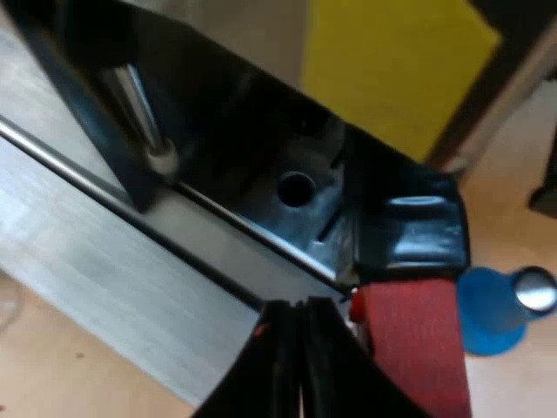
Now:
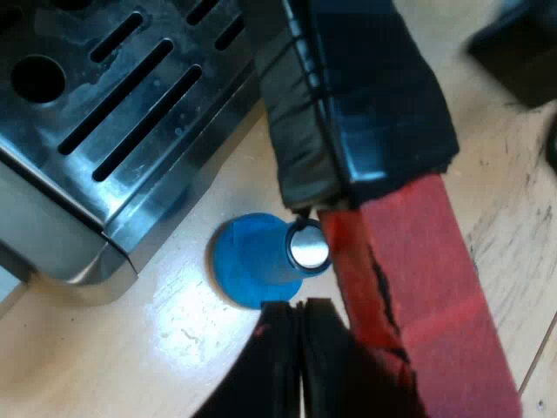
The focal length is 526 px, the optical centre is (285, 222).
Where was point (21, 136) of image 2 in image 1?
[291, 232]
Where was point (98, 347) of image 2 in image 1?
hidden
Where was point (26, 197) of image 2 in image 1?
[299, 276]
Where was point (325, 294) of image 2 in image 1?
[554, 338]
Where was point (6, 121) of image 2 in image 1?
[280, 223]
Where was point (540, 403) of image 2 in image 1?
out of view
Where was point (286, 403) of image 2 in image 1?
on the gripper
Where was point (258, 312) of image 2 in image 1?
[489, 359]
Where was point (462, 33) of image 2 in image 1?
out of view
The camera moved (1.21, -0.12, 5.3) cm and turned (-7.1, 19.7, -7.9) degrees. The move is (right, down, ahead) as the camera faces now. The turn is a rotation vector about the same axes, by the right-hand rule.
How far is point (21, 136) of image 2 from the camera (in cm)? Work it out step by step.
Same point in image 1: (291, 232)
Lens distortion: small
Without the rotation = (291, 232) rotated by (7.1, -19.7, 7.9) degrees = (106, 152)
Parallax in x = 106 - 21 = 85 px
Pixels from centre = 106 - 285 = -179 px
Depth = (focal length * move right - pixels from centre * move ahead) / parallax = (526 * 1.21 - (-179) * 5.3) / 85 = (636.46 - (-948.7)) / 85 = 1585.16 / 85 = 18.6 cm
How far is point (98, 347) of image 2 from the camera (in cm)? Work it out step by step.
Same point in image 1: hidden, so can't triangulate
Estimated depth ≈ 24.5 cm
